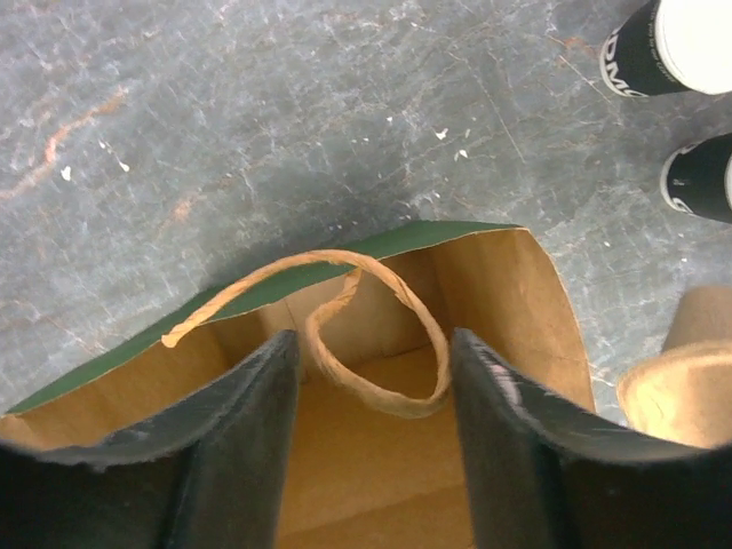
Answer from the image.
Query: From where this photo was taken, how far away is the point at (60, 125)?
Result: approx. 408 millimeters
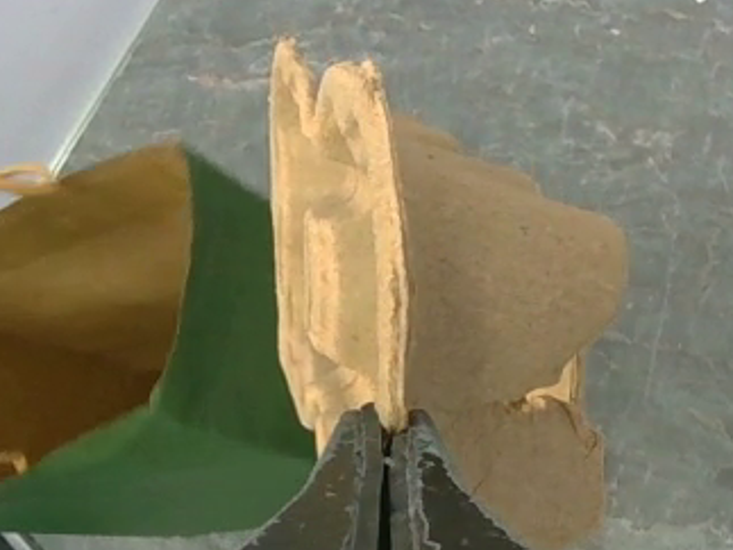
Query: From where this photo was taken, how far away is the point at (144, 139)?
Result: approx. 838 millimeters
